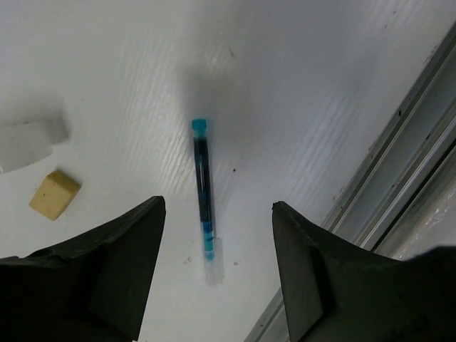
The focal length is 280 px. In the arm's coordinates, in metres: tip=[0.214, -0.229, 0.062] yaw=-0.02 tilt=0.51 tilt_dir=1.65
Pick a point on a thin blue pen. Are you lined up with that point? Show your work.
Thin blue pen: pixel (204, 179)
Where the gripper would land: (223, 169)
Error right in the image ≈ -0.013 m
Error up in the image ≈ -0.006 m
Image right, in the arm's axes = (cos(yaw), sin(yaw)) = (cos(-0.02), sin(-0.02)) = (1.000, -0.020)
Image up, in the arm's axes = (-sin(yaw), cos(yaw)) = (0.020, 1.000)
Move = error right × image right + error up × image up = -0.013 × (1.000, -0.020) + (-0.006) × (0.020, 1.000) = (-0.013, -0.006) m
New position = tip + move = (0.214, -0.229) + (-0.013, -0.006) = (0.201, -0.235) m
Distance to move = √((-0.013)² + (-0.006)²) = 0.014 m
Lined up (within 0.02 m)? 0.014 < 0.02, so yes
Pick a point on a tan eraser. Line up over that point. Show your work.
Tan eraser: pixel (54, 193)
Where the gripper would land: (223, 169)
Error right in the image ≈ -0.122 m
Error up in the image ≈ -0.018 m
Image right, in the arm's axes = (cos(yaw), sin(yaw)) = (cos(-0.02), sin(-0.02)) = (1.000, -0.020)
Image up, in the arm's axes = (-sin(yaw), cos(yaw)) = (0.020, 1.000)
Move = error right × image right + error up × image up = -0.122 × (1.000, -0.020) + (-0.018) × (0.020, 1.000) = (-0.122, -0.016) m
New position = tip + move = (0.214, -0.229) + (-0.122, -0.016) = (0.092, -0.245) m
Distance to move = √((-0.122)² + (-0.016)²) = 0.123 m
Lined up before moving (within 0.02 m)? 0.123 ≥ 0.02, so no
